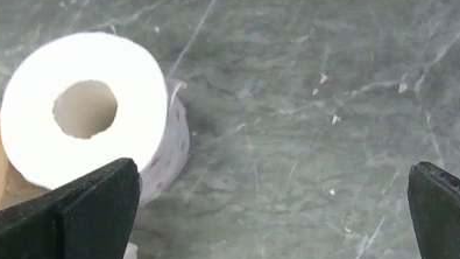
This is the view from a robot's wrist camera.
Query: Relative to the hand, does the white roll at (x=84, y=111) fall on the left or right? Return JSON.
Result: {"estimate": "left"}
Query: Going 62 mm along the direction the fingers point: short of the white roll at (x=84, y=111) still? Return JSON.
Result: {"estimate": true}
